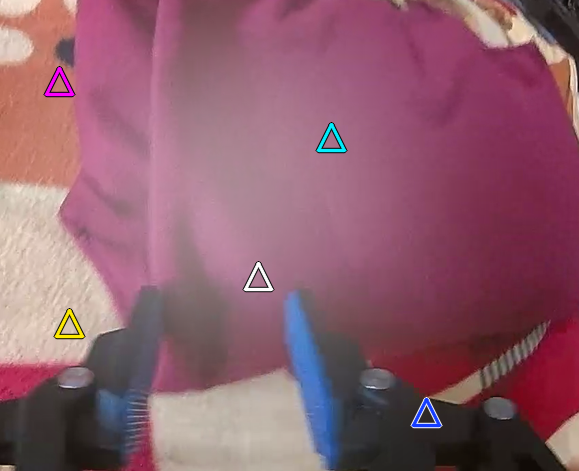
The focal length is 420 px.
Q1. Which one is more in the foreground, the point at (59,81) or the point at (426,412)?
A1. point at (426,412)

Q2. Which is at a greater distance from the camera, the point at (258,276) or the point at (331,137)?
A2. point at (331,137)

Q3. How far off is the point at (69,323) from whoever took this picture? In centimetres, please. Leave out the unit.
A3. 14

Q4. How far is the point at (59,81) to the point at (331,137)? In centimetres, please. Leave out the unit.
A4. 13

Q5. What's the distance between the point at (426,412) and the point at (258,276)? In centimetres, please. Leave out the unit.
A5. 8

